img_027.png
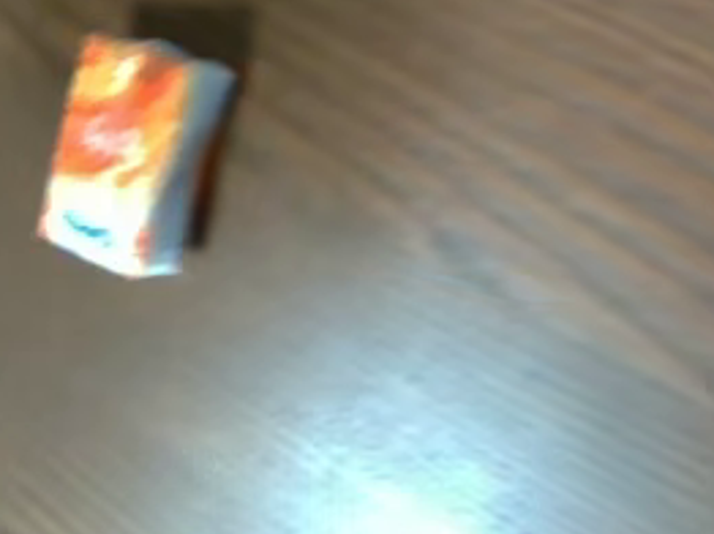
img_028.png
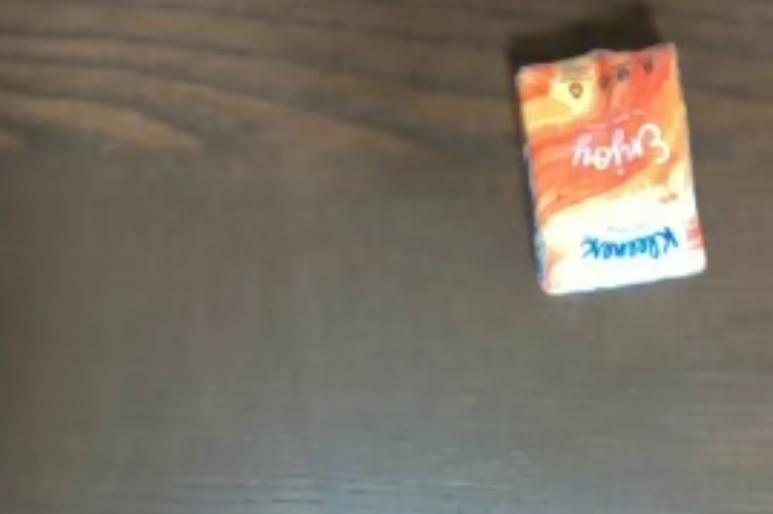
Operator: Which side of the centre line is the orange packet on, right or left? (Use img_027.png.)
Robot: Left
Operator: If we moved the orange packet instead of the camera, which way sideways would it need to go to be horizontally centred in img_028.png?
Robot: Left
